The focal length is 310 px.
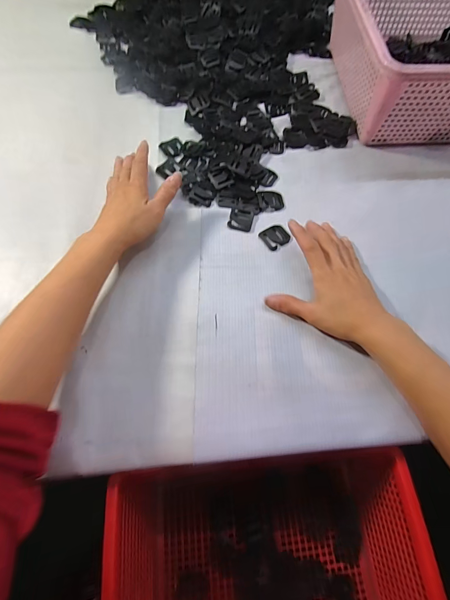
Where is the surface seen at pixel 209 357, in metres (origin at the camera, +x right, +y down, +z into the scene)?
(-0.016, 0.061, 0.333)

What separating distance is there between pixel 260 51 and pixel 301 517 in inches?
27.13

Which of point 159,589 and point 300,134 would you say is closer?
point 159,589

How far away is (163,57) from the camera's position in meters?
0.51

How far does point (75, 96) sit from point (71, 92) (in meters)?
0.01

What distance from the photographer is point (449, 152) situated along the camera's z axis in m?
0.46

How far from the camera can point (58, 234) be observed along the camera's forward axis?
39.5cm

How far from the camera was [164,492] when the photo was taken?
38.4 cm

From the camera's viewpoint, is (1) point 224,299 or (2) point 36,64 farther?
(2) point 36,64

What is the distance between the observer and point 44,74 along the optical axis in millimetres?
518

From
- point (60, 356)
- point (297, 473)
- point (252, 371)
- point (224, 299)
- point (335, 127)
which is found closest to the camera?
point (60, 356)

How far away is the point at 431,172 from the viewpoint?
0.44 metres

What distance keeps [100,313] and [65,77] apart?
434 millimetres

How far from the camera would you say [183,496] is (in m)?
0.39

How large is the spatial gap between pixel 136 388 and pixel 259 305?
0.518ft

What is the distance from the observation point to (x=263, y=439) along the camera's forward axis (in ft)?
0.99

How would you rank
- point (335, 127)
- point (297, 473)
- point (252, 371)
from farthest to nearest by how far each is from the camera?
1. point (335, 127)
2. point (297, 473)
3. point (252, 371)

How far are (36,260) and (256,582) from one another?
44.9cm

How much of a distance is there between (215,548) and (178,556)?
1.68 inches

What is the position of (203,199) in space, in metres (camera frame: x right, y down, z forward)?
(-0.029, -0.133, 0.413)

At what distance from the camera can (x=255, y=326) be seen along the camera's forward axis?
349mm

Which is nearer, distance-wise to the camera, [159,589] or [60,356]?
[60,356]

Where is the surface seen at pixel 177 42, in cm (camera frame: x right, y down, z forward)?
(-7.9, -42.9, 51.7)
